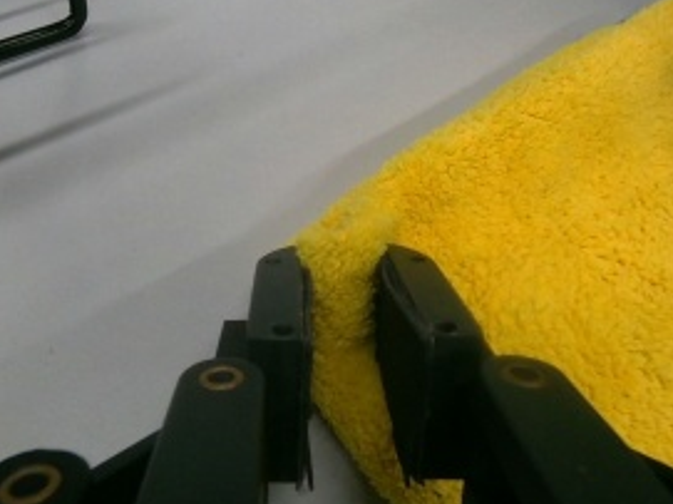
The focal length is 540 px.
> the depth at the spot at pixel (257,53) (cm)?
14.7
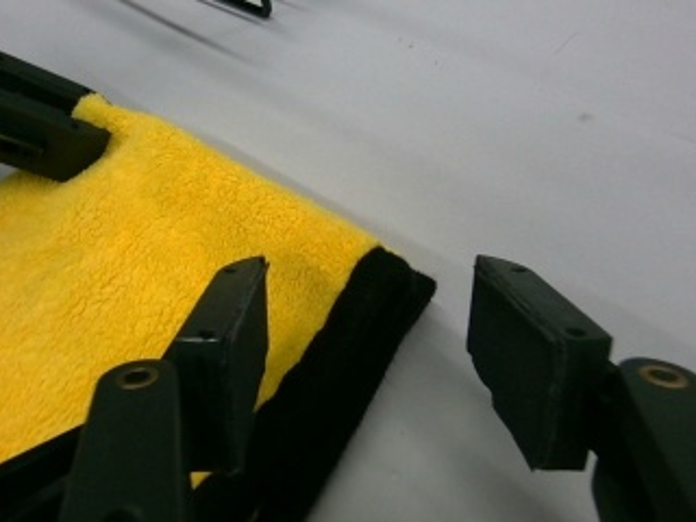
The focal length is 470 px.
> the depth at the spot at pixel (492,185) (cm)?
15.3
